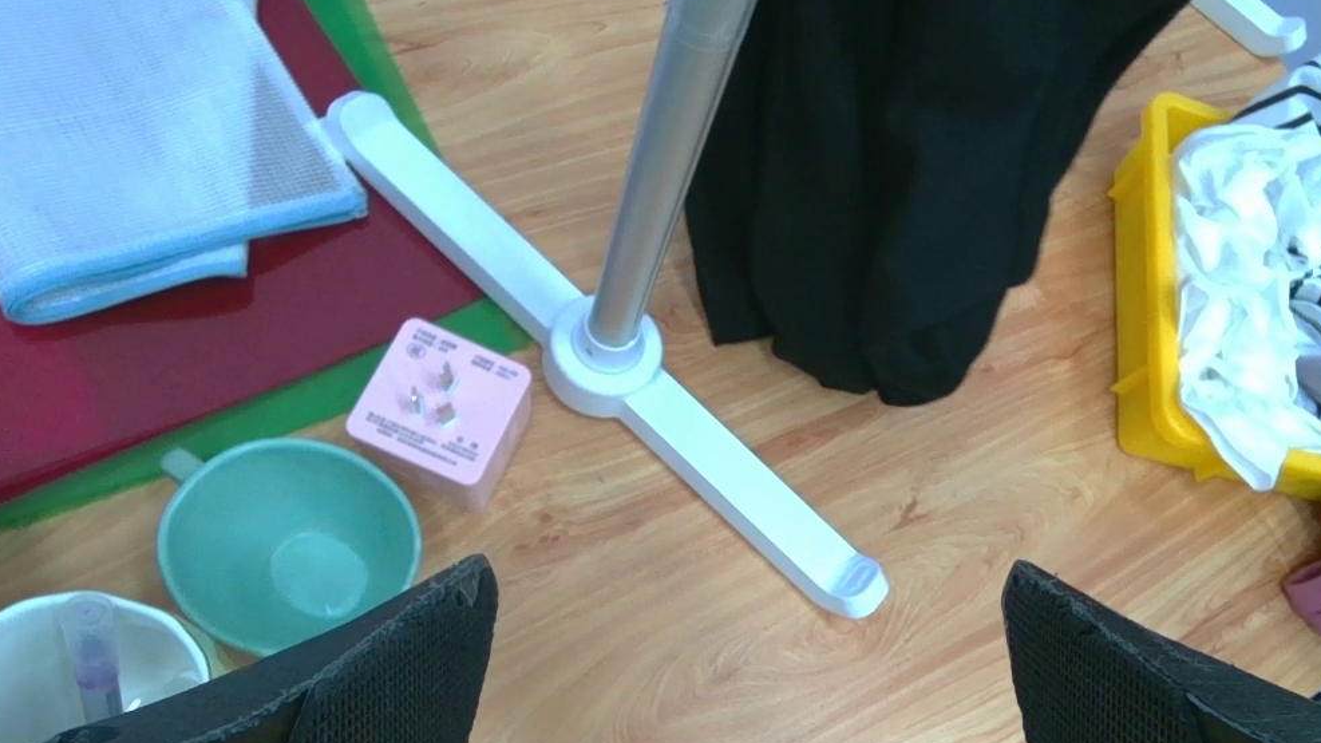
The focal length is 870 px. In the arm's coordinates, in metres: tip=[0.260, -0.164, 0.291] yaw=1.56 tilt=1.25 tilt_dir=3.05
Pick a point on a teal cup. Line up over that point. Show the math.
Teal cup: at (291, 525)
Going straight down, the gripper lands at: (602, 719)
Offset right in the image ~ -0.146 m
Offset up in the image ~ 0.075 m
Image right, in the arm's axes = (cos(yaw), sin(yaw)) = (cos(1.56), sin(1.56)) = (0.011, 1.000)
Image up, in the arm's axes = (-sin(yaw), cos(yaw)) = (-1.000, 0.011)
Move = offset right * image right + offset up * image up = -0.146 * (0.011, 1.000) + 0.075 * (-1.000, 0.011) = (-0.077, -0.145) m
New position = tip + move = (0.260, -0.164) + (-0.077, -0.145) = (0.183, -0.309) m
Distance to move = sqrt((-0.077)**2 + (-0.145)**2) = 0.164 m
Lined up already (within 0.02 m)? 0.164 >= 0.02, so no
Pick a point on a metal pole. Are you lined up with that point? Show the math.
Metal pole: at (683, 70)
Going straight down, the gripper lands at: (602, 719)
Offset right in the image ~ -0.010 m, ignoring height (the point only appears right of the landing spot because of the viewpoint)
Offset up in the image ~ 0.165 m
Image right, in the arm's axes = (cos(yaw), sin(yaw)) = (cos(1.56), sin(1.56)) = (0.011, 1.000)
Image up, in the arm's axes = (-sin(yaw), cos(yaw)) = (-1.000, 0.011)
Move = offset right * image right + offset up * image up = -0.010 * (0.011, 1.000) + 0.165 * (-1.000, 0.011) = (-0.165, -0.008) m
New position = tip + move = (0.260, -0.164) + (-0.165, -0.008) = (0.095, -0.172) m
Distance to move = sqrt((-0.165)**2 + (-0.008)**2) = 0.165 m
Lined up (within 0.02 m)? 0.165 >= 0.02, so no
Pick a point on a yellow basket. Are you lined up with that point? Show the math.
Yellow basket: at (1159, 435)
Going straight down, the gripper lands at: (602, 719)
Offset right in the image ~ 0.302 m
Offset up in the image ~ 0.164 m
Image right, in the arm's axes = (cos(yaw), sin(yaw)) = (cos(1.56), sin(1.56)) = (0.011, 1.000)
Image up, in the arm's axes = (-sin(yaw), cos(yaw)) = (-1.000, 0.011)
Move = offset right * image right + offset up * image up = 0.302 * (0.011, 1.000) + 0.164 * (-1.000, 0.011) = (-0.161, 0.304) m
New position = tip + move = (0.260, -0.164) + (-0.161, 0.304) = (0.099, 0.140) m
Distance to move = sqrt((-0.161)**2 + 0.304**2) = 0.344 m
Lined up (within 0.02 m)? 0.344 >= 0.02, so no
